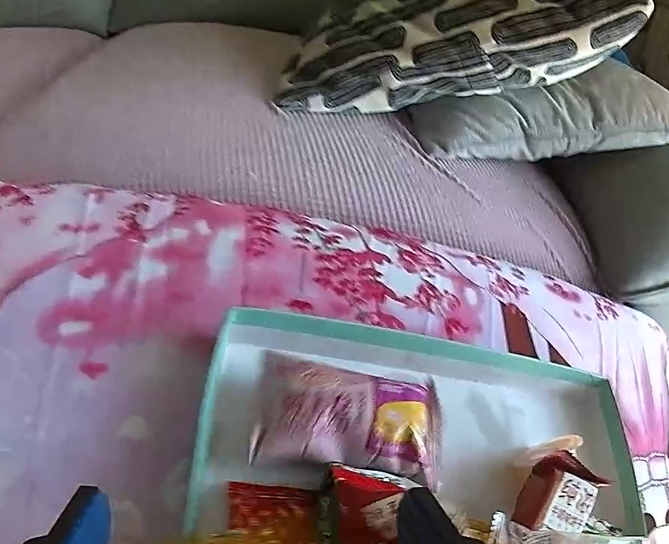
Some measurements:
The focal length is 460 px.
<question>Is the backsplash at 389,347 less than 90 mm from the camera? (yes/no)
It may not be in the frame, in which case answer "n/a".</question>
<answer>n/a</answer>
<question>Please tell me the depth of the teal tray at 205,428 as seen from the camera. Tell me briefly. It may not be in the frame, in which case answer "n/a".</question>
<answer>Roughly 201 mm from the viewpoint.</answer>
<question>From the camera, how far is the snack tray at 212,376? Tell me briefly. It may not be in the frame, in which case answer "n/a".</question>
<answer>Maybe 217 mm.</answer>
